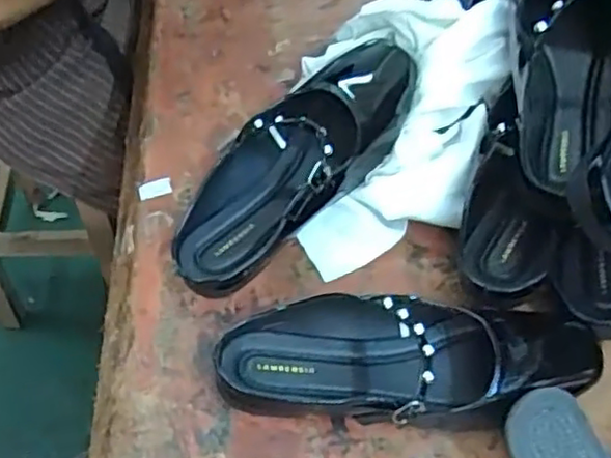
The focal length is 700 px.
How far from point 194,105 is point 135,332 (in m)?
0.21

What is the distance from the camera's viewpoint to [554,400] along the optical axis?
0.42m

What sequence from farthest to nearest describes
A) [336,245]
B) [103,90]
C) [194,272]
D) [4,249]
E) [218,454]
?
[4,249]
[103,90]
[336,245]
[194,272]
[218,454]

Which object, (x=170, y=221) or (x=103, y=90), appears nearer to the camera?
(x=170, y=221)

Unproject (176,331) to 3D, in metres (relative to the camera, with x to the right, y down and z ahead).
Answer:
(-0.090, 0.072, 0.477)

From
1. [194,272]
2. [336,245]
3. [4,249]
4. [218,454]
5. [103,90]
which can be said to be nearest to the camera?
[218,454]

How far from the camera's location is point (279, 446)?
1.437 feet

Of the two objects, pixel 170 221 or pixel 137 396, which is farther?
pixel 170 221

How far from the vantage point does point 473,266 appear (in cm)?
48.1

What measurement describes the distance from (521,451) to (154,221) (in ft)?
0.98

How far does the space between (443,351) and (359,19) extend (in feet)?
0.92

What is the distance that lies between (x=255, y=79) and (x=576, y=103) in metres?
0.26

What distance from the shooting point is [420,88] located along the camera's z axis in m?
0.55

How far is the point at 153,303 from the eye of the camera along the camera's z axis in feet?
1.60

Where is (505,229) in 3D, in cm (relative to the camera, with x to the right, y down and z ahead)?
(13.6, 0.2, 49.6)

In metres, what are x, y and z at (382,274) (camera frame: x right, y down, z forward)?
(0.055, 0.034, 0.516)

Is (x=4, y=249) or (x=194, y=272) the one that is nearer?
(x=194, y=272)

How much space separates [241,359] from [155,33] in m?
0.33

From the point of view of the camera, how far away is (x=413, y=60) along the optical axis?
0.56 meters

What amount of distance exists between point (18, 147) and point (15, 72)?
0.249 ft

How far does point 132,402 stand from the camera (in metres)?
0.45

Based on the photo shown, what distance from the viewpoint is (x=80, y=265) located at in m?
1.25

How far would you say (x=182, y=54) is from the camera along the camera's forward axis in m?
0.63
